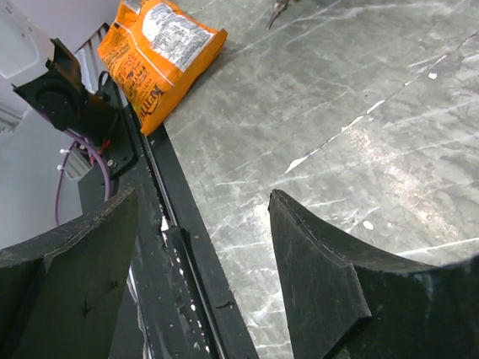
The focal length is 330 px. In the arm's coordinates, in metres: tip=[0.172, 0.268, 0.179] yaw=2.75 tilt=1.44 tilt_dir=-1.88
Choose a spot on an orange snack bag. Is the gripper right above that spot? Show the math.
Orange snack bag: at (154, 39)
Spot straight below the gripper: (324, 265)
Error right in the image: about -0.171 m
Error up in the image: about 0.323 m
Image right, in the arm's axes = (cos(yaw), sin(yaw)) = (cos(2.75), sin(2.75)) = (-0.924, 0.382)
Image up, in the arm's axes = (-sin(yaw), cos(yaw)) = (-0.382, -0.924)
Move = error right * image right + error up * image up = -0.171 * (-0.924, 0.382) + 0.323 * (-0.382, -0.924) = (0.035, -0.364) m
Goal = tip + move = (0.172, 0.268) + (0.035, -0.364) = (0.207, -0.096) m
Distance to move = sqrt(0.035^2 + (-0.364)^2) = 0.366 m
Lined up (within 0.02 m)? 0.366 >= 0.02, so no
